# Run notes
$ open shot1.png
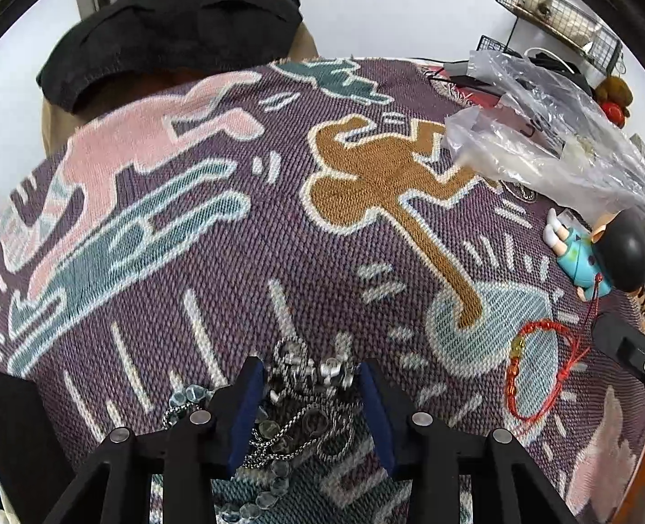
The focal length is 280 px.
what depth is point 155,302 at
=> 13.1 centimeters
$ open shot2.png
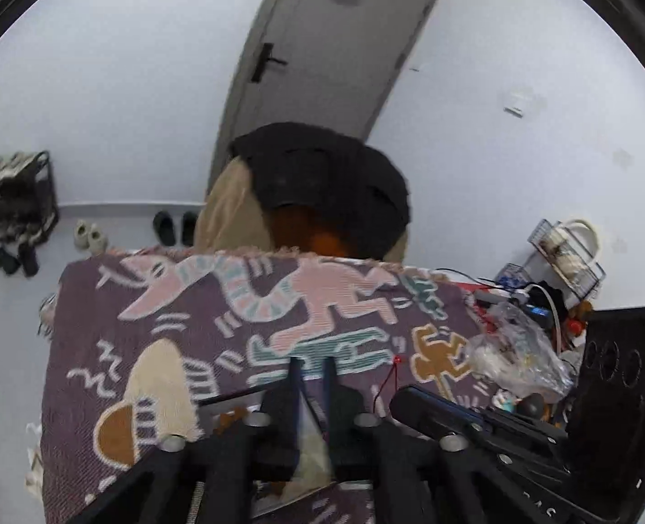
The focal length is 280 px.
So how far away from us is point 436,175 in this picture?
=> 121.1 centimeters
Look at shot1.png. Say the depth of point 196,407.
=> 10.3 centimeters
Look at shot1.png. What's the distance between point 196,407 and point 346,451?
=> 7.1 centimeters
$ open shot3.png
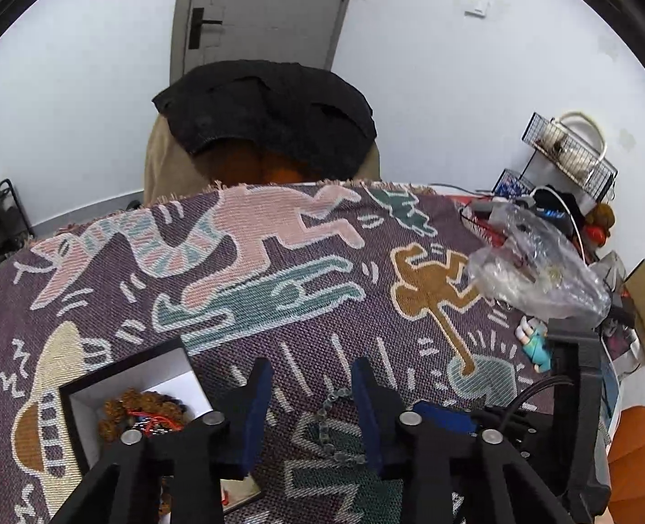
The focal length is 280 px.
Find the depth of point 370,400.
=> 9.0 centimeters
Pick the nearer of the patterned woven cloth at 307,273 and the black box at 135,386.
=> the black box
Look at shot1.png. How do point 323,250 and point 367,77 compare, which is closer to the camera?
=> point 323,250
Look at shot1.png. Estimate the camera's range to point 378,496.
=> 9.3 centimeters
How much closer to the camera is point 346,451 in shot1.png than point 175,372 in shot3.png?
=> 7.9 centimeters
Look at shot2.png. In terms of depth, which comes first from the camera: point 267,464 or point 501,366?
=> point 267,464
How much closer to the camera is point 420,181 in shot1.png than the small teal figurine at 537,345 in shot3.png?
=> 8.8 centimeters
